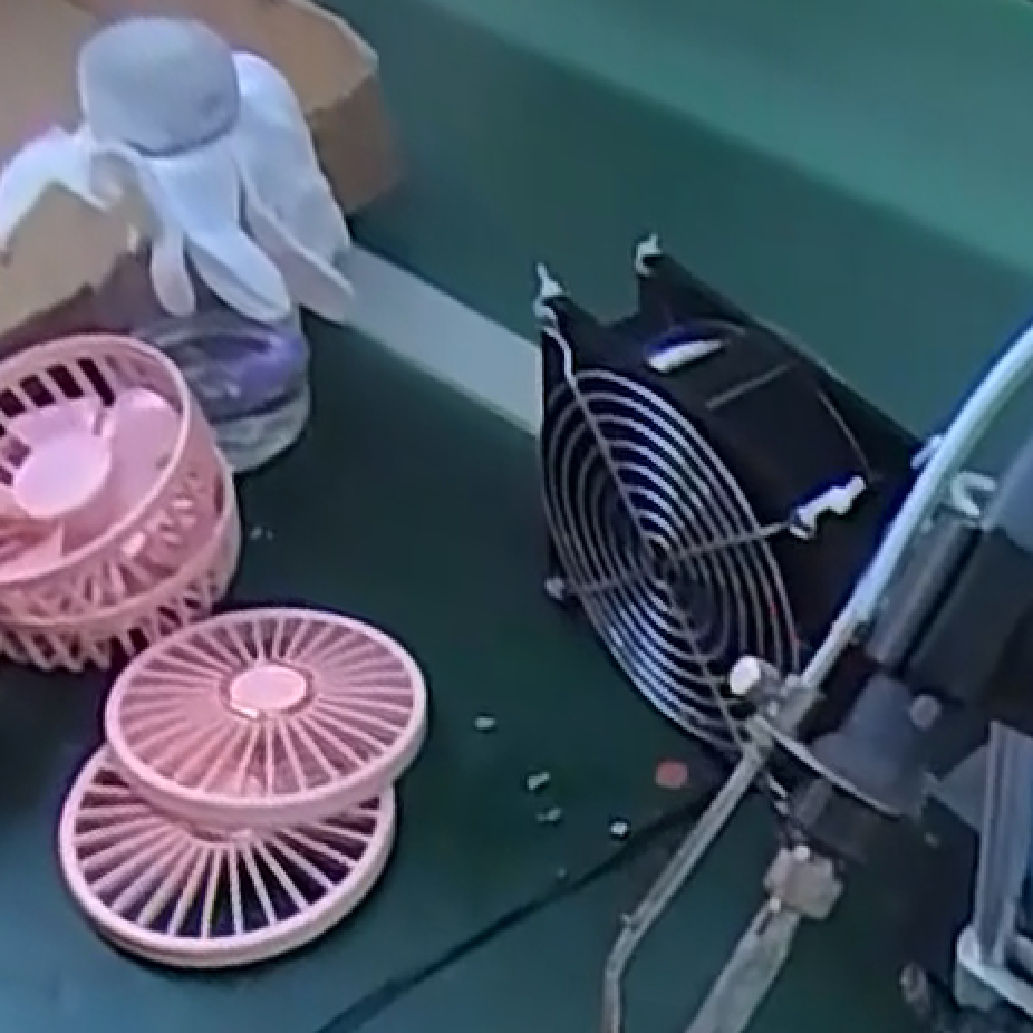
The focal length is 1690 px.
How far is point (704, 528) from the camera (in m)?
0.456
